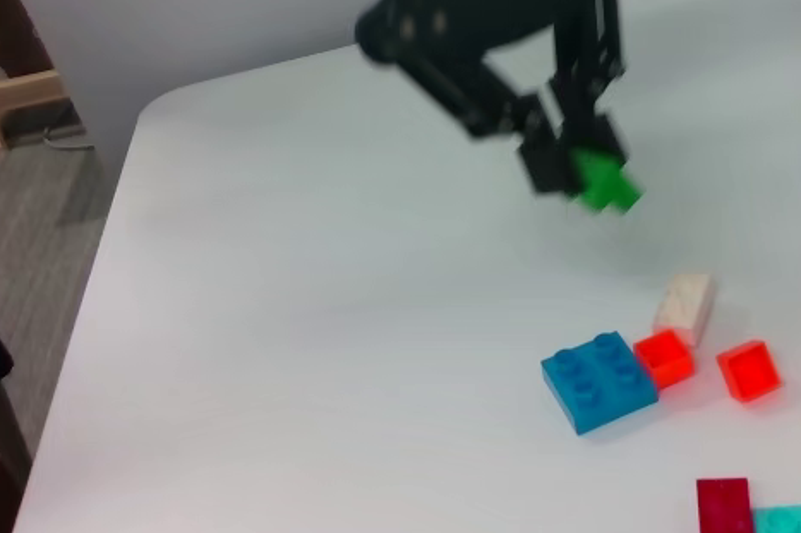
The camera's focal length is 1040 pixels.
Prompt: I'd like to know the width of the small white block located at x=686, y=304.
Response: 1.8cm.

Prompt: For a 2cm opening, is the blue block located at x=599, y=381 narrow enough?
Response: No.

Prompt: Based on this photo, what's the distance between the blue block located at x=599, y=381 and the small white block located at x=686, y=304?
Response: 4.8cm.

